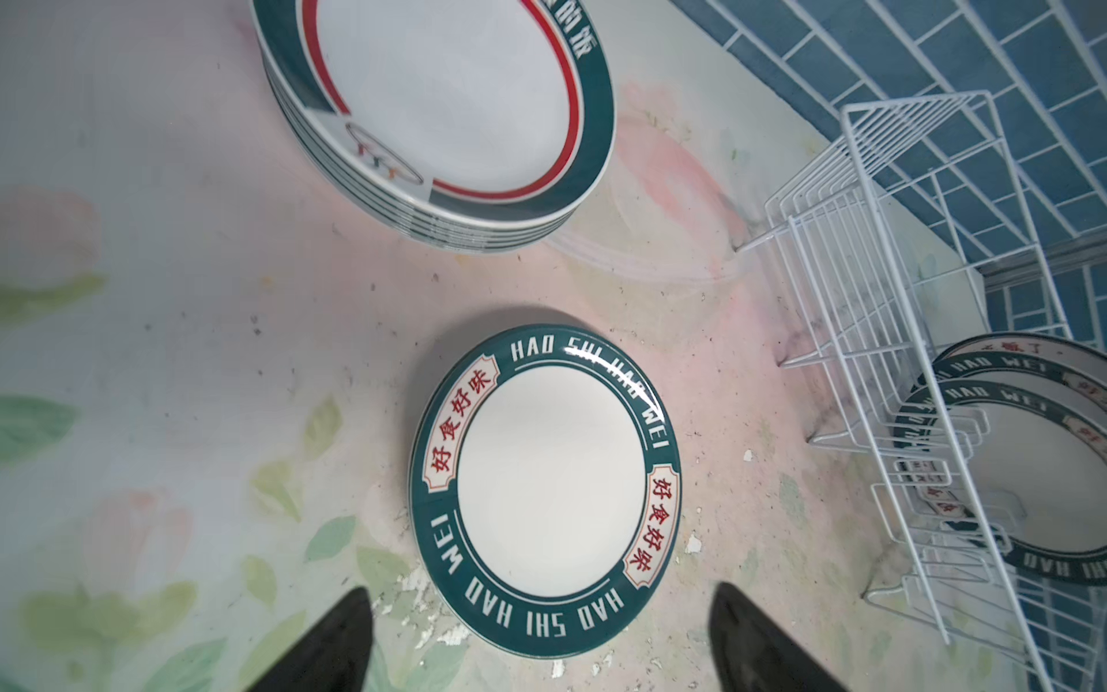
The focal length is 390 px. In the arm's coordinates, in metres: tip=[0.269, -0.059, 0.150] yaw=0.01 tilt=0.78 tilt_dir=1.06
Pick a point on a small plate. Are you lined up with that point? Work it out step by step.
Small plate: at (548, 479)
Spot straight below the gripper: (430, 527)
Offset right in the picture ~ 0.080 m
Offset up in the picture ~ 0.019 m
Picture right, in the arm's axes = (cos(yaw), sin(yaw)) = (cos(0.01), sin(0.01)) = (1.000, 0.010)
Picture up, in the arm's axes = (-sin(yaw), cos(yaw)) = (-0.010, 1.000)
Move = offset right * picture right + offset up * picture up = 0.080 * (1.000, 0.010) + 0.019 * (-0.010, 1.000) = (0.080, 0.020) m
Goal = tip + move = (0.269, -0.059) + (0.080, 0.020) = (0.349, -0.039) m
Length of the move = sqrt(0.080**2 + 0.020**2) = 0.082 m
Lined up (within 0.02 m)? 0.082 >= 0.02, so no
